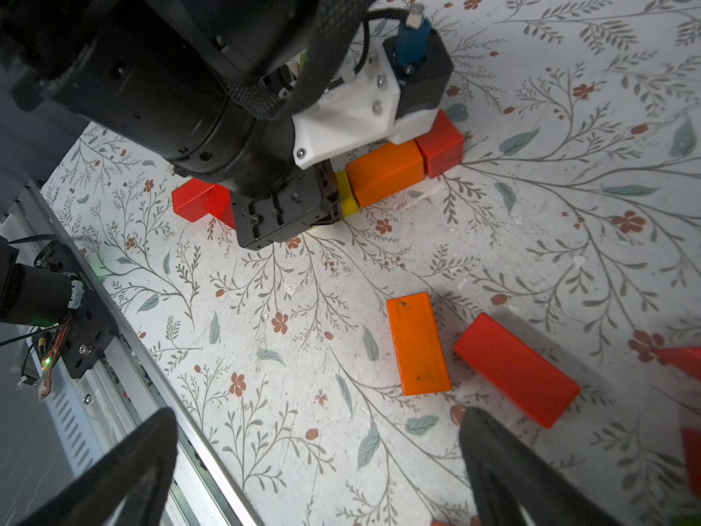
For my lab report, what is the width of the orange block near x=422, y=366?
about 29 mm
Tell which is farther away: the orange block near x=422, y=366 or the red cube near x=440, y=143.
the red cube
